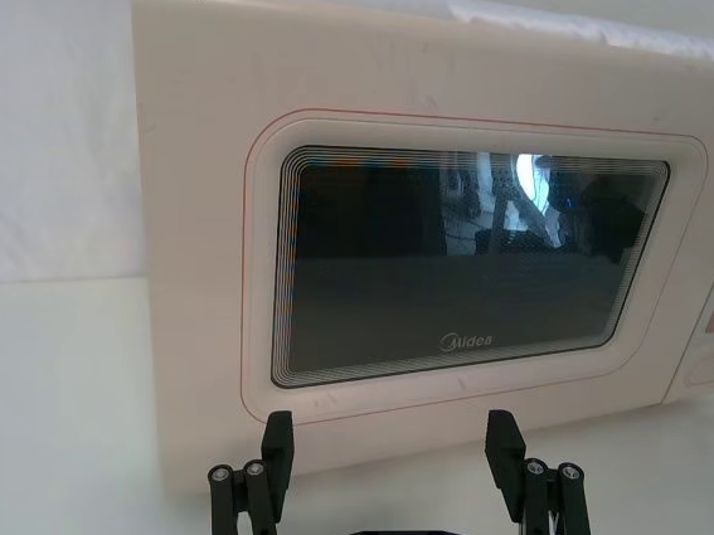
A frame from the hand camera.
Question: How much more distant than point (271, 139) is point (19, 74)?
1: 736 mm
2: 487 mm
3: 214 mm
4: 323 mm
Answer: 3: 214 mm

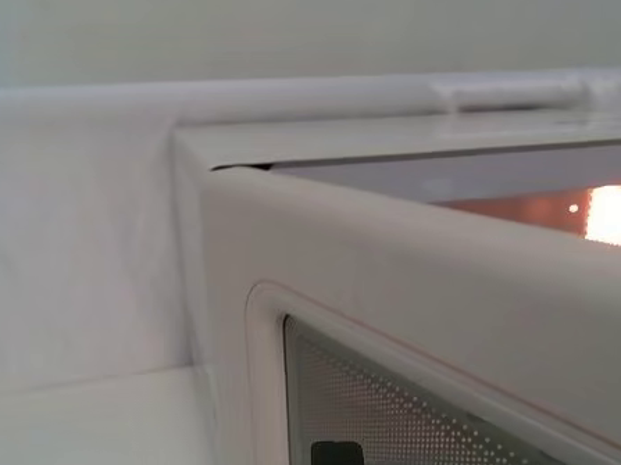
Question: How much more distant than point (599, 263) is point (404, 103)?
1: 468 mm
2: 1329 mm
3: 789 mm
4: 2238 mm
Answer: 1: 468 mm

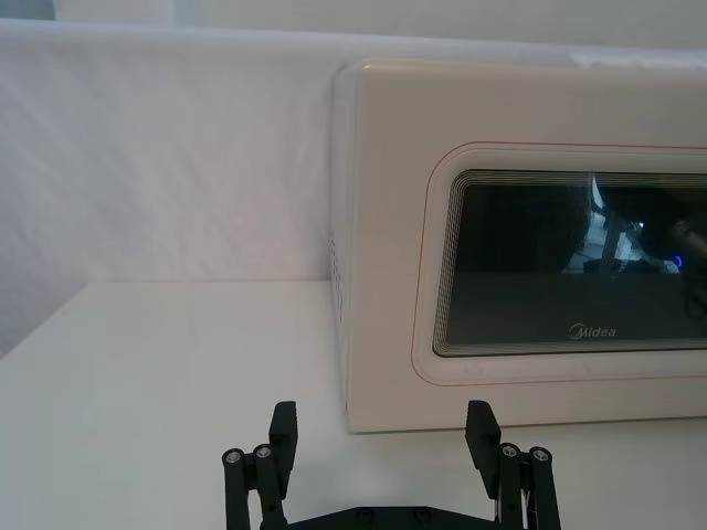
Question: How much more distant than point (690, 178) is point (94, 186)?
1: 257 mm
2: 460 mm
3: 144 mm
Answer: 1: 257 mm

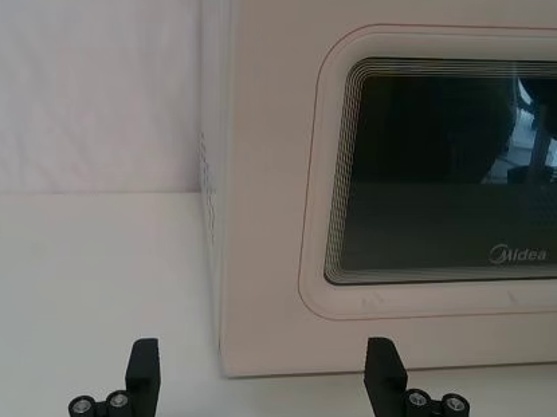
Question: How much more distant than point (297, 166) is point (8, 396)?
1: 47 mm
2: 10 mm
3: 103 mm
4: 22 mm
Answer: 1: 47 mm

